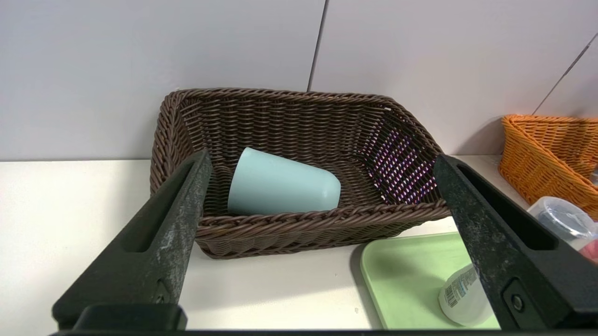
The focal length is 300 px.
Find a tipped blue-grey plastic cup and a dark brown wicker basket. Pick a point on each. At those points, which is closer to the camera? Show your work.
Tipped blue-grey plastic cup: at (281, 184), depth ~ 28.7 cm
Dark brown wicker basket: at (290, 111), depth ~ 37.8 cm
Comparison: 28.7 < 37.8
Answer: tipped blue-grey plastic cup
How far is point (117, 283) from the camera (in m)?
0.063
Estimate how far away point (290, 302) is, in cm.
28.4
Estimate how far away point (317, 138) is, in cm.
41.3
